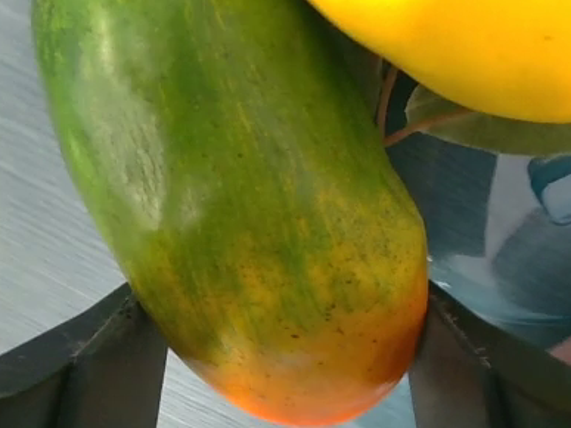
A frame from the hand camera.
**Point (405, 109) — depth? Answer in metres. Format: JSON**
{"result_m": 0.137}

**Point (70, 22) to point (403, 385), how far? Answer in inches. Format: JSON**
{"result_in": 3.4}

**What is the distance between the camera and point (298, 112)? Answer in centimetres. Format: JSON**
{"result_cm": 9.8}

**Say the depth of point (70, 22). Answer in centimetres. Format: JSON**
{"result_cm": 9.7}

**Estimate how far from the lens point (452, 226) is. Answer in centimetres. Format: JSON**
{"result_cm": 15.6}

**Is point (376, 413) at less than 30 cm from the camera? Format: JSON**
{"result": true}

